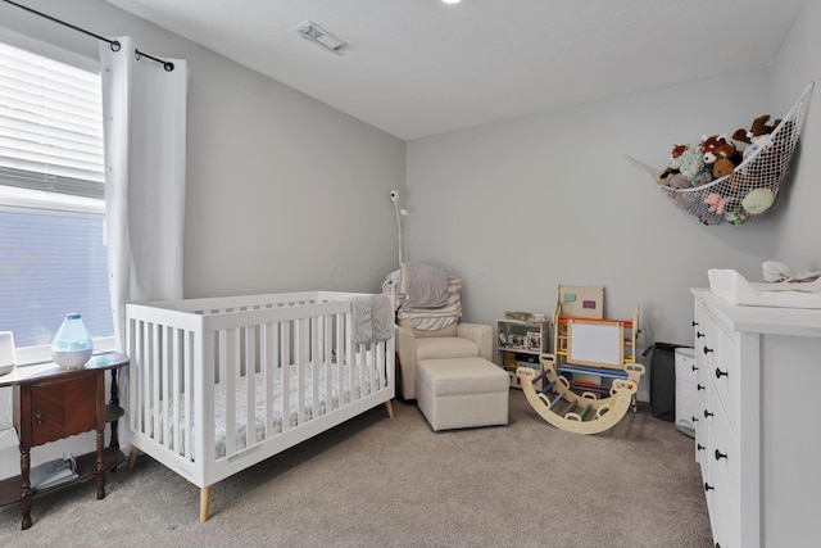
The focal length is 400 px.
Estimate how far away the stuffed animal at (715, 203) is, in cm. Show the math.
Endpoints: (703, 199), (725, 209)
True size ≈ 13.7 cm
Apparent size = √((725 − 703)² + (209 − 199)²) = 24 px
Distance from the camera = focal length × true size / apparent size = 400 × 13.7 / 24 = 228.3 cm
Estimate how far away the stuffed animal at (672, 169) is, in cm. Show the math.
Endpoints: (675, 145), (675, 188)
True size ≈ 26.7 cm
Apparent size = 188 − 145 = 43 px
Distance from the camera = focal length × true size / apparent size = 400 × 26.7 / 43 = 248.4 cm
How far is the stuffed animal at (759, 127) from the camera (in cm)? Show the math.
Endpoints: (734, 141), (771, 116)
True size ≈ 23.7 cm
Apparent size = √((771 − 734)² + (141 − 116)²) = 45 px
Distance from the camera = focal length × true size / apparent size = 400 × 23.7 / 45 = 210.7 cm
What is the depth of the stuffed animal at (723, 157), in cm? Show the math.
Endpoints: (718, 135), (718, 179)
True size ≈ 24.4 cm
Apparent size = 179 − 135 = 44 px
Distance from the camera = focal length × true size / apparent size = 400 × 24.4 / 44 = 221.8 cm
